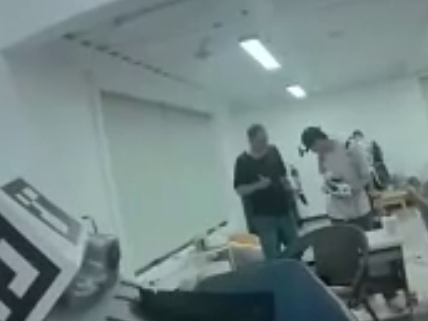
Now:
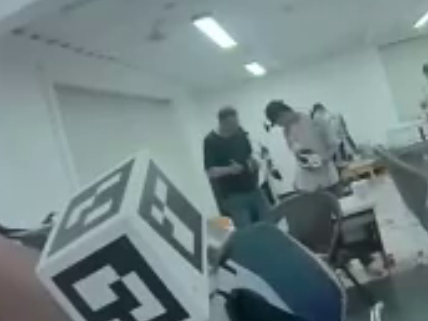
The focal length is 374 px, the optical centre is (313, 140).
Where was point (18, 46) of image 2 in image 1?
[69, 50]
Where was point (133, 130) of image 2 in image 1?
[171, 140]
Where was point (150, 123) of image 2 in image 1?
[189, 134]
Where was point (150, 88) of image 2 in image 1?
[192, 101]
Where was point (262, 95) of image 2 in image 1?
[301, 119]
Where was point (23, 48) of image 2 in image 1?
[74, 52]
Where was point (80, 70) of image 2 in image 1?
[126, 79]
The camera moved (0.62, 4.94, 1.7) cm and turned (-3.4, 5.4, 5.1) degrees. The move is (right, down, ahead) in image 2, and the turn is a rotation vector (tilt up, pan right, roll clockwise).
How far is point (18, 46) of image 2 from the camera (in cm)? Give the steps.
In image 1: (69, 50)
Lens distortion: too large to triangulate
Depth ≈ 320.0 cm
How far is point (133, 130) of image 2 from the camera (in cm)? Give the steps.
In image 1: (171, 140)
Lens distortion: too large to triangulate
Depth ≈ 528.6 cm
